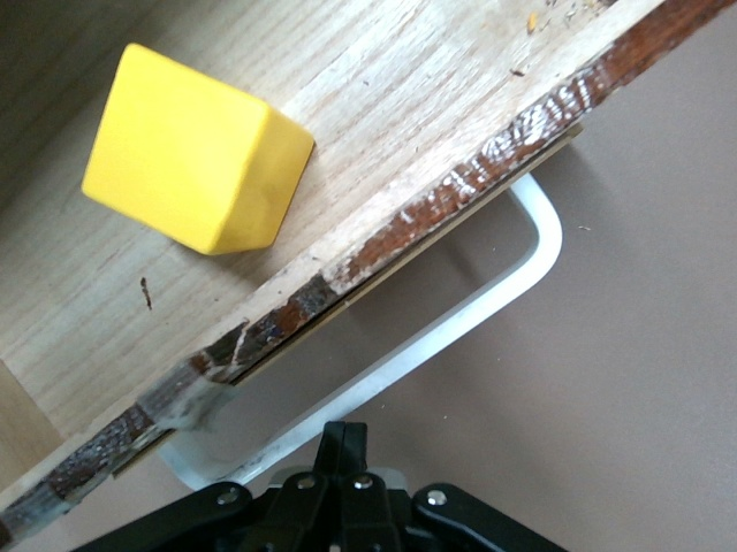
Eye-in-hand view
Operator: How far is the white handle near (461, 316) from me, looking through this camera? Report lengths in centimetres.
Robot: 14.4
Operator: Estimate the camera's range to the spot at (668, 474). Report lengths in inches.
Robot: 10.9
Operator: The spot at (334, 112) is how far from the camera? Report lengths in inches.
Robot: 6.9
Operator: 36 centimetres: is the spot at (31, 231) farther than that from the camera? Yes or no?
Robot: No.
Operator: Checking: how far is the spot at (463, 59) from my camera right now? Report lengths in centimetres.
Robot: 16.4
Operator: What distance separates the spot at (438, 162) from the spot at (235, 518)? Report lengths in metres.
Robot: 0.097
